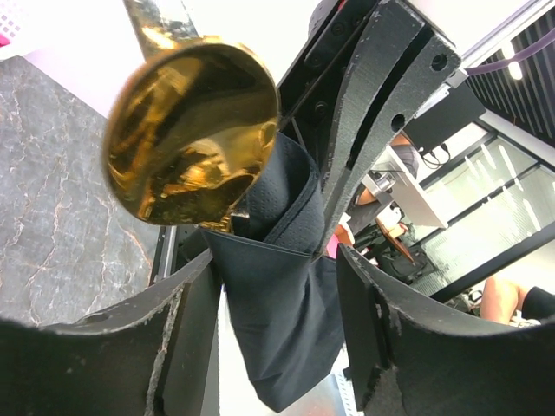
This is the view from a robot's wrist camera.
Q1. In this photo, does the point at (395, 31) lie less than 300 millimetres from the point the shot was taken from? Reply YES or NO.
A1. YES

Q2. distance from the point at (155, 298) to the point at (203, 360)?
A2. Measured point to point, the point at (155, 298) and the point at (203, 360) are 38 millimetres apart.

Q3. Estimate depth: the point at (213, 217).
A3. The camera is separated from the point at (213, 217) by 111 millimetres.

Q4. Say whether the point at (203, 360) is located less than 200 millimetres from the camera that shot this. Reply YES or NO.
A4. YES

